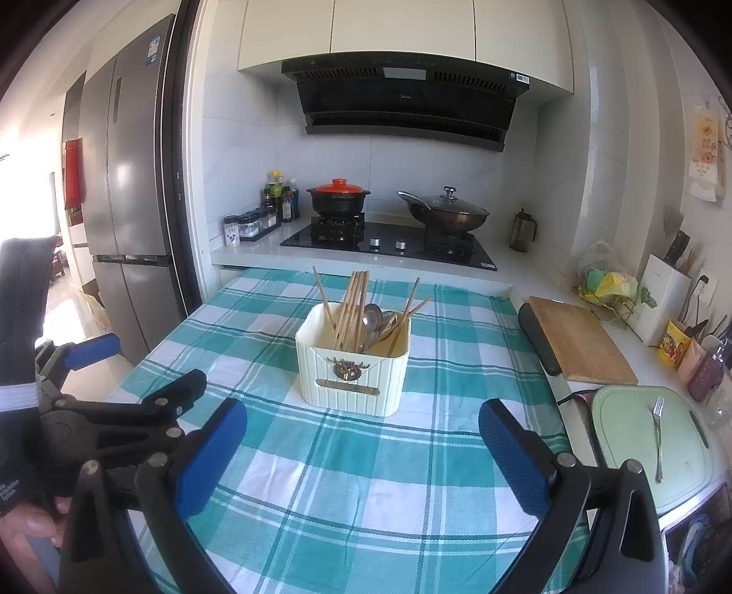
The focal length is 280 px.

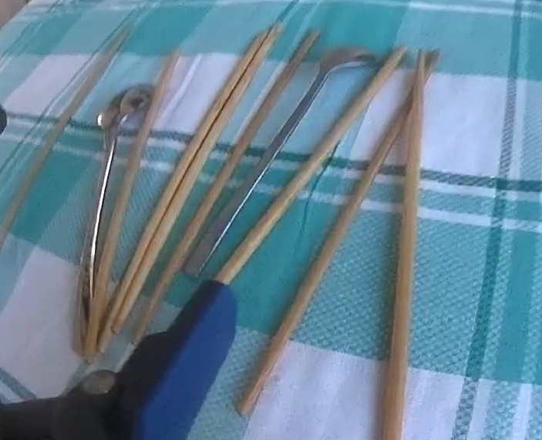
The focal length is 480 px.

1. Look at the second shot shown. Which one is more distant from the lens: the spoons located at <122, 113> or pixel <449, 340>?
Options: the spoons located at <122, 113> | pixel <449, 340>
the spoons located at <122, 113>
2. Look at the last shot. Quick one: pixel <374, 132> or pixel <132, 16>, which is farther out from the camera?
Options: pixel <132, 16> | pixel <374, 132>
pixel <132, 16>
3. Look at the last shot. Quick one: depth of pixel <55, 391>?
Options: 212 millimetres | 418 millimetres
212 millimetres
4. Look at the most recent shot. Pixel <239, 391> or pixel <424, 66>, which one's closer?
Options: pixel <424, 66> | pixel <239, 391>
pixel <239, 391>
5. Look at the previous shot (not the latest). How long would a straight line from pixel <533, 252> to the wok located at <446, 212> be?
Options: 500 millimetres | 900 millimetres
500 millimetres
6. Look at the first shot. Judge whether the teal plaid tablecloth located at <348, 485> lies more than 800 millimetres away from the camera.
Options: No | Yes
No
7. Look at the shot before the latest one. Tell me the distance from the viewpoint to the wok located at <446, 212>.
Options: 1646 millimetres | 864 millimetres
864 millimetres
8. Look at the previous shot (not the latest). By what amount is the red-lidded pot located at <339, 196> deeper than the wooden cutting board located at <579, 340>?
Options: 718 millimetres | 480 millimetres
480 millimetres
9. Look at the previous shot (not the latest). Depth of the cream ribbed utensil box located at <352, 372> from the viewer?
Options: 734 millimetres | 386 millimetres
386 millimetres
